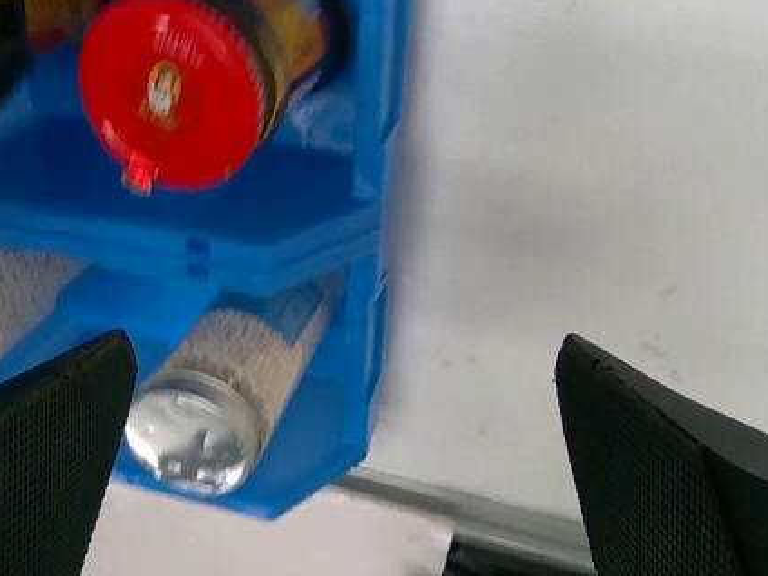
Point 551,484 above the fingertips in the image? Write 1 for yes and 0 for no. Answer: 0
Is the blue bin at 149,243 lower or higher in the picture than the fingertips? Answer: higher
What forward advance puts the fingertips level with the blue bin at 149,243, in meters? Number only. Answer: 0.116
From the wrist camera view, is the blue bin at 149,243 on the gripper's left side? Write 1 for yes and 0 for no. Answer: 1
